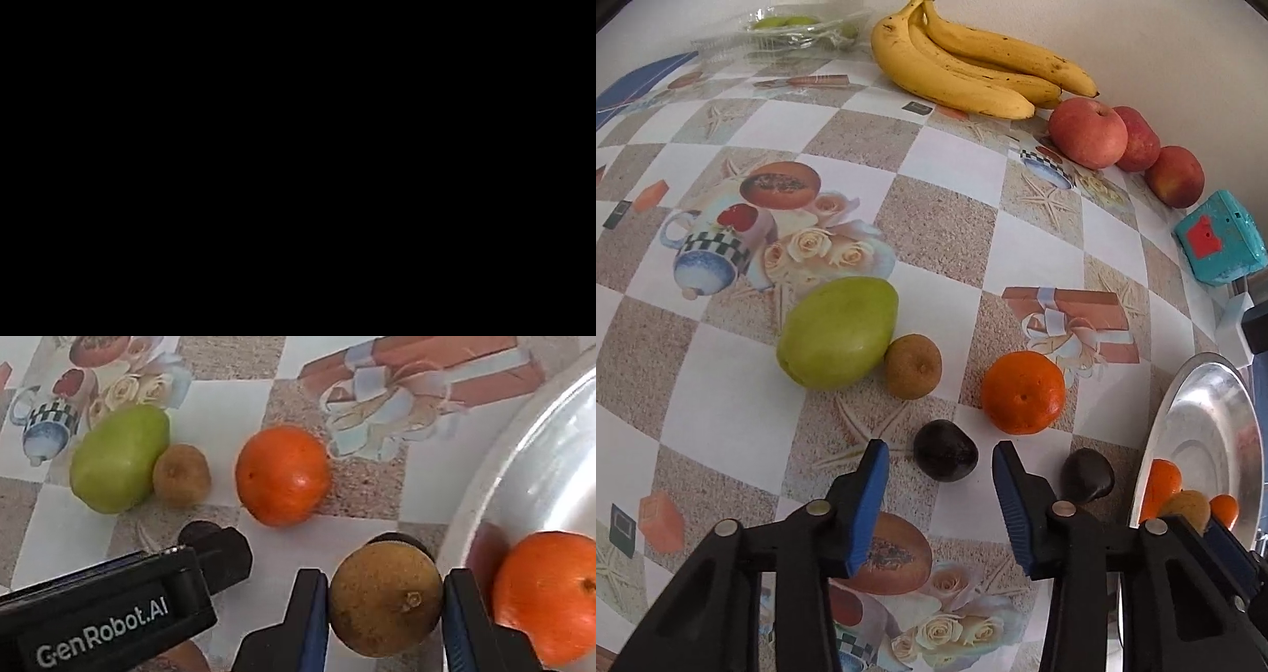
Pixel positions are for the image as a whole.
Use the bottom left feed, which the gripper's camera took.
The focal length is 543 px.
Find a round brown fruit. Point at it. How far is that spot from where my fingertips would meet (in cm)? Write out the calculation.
Where the fingertips would meet: at (383, 596), depth: about 12.9 cm
Round brown fruit: at (386, 603), depth: about 11.9 cm
Ahead = object depth - fingertip depth = 11.9 - 12.9 = -1.0 cm
Right of the fingertips: about 0.1 cm
Down from the fingertips: about -0.1 cm
Total distance = sqrt(ahead^2 + right^2 + down^2) = sqrt((-1.0)^2 + 0.1^2 + (-0.1)^2) = 1.0 cm
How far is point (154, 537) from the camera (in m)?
0.222
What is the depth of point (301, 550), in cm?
20.2
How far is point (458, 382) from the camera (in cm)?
21.7
